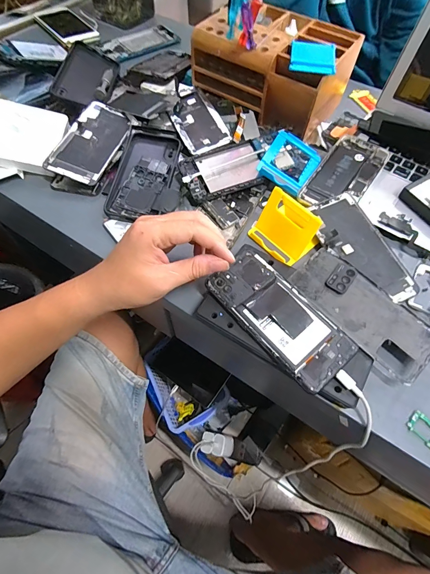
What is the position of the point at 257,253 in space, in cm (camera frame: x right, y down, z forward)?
(4.9, -4.0, 36.1)

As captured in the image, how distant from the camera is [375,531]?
0.831 metres

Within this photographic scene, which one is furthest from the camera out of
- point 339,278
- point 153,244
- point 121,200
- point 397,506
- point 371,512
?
point 371,512

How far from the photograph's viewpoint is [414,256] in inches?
15.18

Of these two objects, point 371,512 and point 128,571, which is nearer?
point 128,571

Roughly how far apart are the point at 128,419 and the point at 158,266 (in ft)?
1.103

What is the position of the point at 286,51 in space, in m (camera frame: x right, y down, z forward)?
(0.098, -0.324, 0.426)

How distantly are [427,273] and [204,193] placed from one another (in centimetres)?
29.4

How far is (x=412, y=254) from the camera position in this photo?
1.272 ft

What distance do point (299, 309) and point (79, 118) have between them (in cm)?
41.8

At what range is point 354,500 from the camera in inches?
33.89

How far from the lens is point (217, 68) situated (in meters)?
0.480

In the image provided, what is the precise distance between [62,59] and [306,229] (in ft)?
1.668

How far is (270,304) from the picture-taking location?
32.4 centimetres

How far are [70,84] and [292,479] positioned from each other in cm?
106.4

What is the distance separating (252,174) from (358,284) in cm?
20.9

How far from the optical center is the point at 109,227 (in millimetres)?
402

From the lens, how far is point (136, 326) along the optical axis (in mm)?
1027

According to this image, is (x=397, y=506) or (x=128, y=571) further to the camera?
(x=397, y=506)

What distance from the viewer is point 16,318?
0.320 m

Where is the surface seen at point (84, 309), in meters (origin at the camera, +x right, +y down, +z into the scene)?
(-0.133, 0.023, 0.313)

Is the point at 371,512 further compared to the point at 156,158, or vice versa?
the point at 371,512

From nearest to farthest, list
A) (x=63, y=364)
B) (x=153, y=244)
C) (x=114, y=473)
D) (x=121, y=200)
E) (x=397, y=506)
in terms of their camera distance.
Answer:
1. (x=153, y=244)
2. (x=121, y=200)
3. (x=114, y=473)
4. (x=63, y=364)
5. (x=397, y=506)
